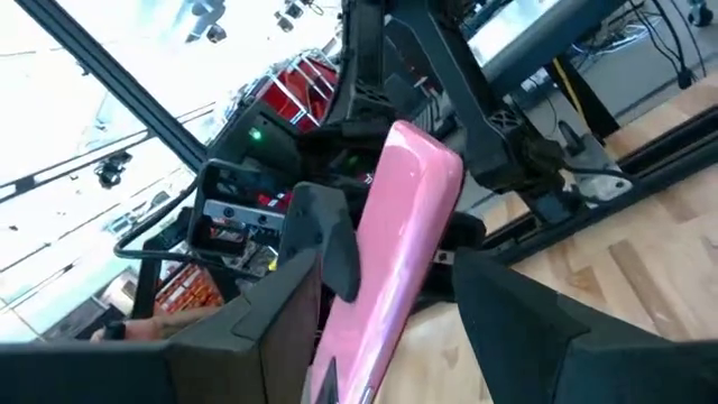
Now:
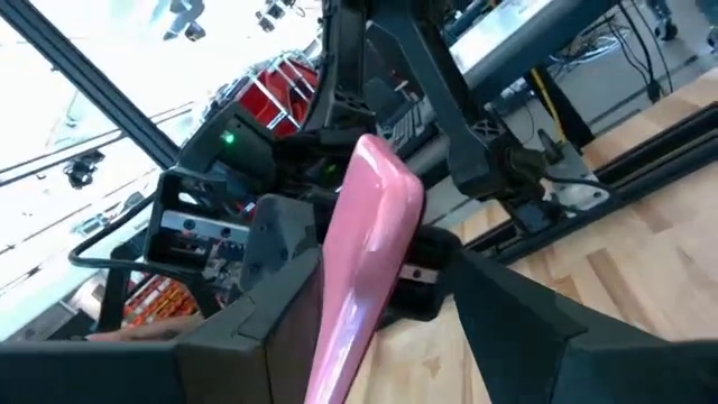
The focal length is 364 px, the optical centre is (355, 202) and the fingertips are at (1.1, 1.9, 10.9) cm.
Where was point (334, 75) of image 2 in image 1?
[355, 69]
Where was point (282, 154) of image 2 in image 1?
[306, 147]
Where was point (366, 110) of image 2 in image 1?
[386, 102]
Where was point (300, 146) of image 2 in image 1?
[323, 138]
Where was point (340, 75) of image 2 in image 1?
[360, 69]
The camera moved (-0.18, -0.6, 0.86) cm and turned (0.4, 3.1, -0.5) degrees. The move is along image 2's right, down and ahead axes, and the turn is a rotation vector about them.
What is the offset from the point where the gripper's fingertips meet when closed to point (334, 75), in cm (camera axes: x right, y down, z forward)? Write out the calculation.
In image 1: (355, 69)
Lens distortion: small
With the camera's turn undone = (355, 69) rotated by (-0.4, -3.1, 0.5) degrees = (336, 72)
Parallax in y = 72 − 75 = -3 px, too small to triangulate
Estimated depth ≈ 33.8 cm
Right of the camera = (x − centre x) × depth / focal length = (334 − 355) × 33.8 / 364 = -1.9 cm
Down from the camera = (y − centre y) × depth / focal length = (75 − 202) × 33.8 / 364 = -11.8 cm
From the fingertips = (right, down, depth) − fingertips = (-1.9, -11.8, 33.8) − (1.1, 1.9, 10.9) = (-3.0, -13.7, 22.9) cm
Would the fingertips close on that exact spot? no
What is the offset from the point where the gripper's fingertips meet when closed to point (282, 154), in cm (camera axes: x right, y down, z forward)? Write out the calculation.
In image 1: (306, 147)
Lens distortion: small
With the camera's turn undone = (306, 147) rotated by (-0.4, -3.1, 0.5) degrees = (286, 149)
Parallax in y = 149 − 154 = -5 px, too small to triangulate
Estimated depth ≈ 29.4 cm
Right of the camera = (x − centre x) × depth / focal length = (282 − 355) × 29.4 / 364 = -5.9 cm
Down from the camera = (y − centre y) × depth / focal length = (154 − 202) × 29.4 / 364 = -3.9 cm
From the fingertips = (right, down, depth) − fingertips = (-5.9, -3.9, 29.4) − (1.1, 1.9, 10.9) = (-7.0, -5.8, 18.5) cm
Would the fingertips close on that exact spot? no
